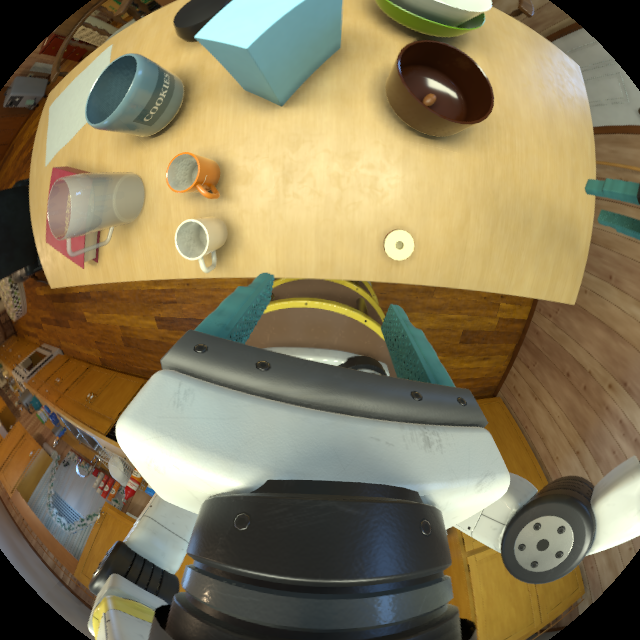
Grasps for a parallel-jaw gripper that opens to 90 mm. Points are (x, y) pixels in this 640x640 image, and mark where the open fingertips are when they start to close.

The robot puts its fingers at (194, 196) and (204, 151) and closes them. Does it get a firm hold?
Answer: Yes

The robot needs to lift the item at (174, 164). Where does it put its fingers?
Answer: [[190, 197], [203, 152]]

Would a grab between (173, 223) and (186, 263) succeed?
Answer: No

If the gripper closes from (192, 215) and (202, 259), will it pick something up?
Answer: Yes

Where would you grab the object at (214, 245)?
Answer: [[194, 215], [205, 258]]

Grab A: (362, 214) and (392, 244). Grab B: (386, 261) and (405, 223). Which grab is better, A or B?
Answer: B

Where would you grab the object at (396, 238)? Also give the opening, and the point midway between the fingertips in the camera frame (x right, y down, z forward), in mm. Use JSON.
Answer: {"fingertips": [[382, 230], [413, 258]], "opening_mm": 90, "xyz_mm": [161, -153, 448]}

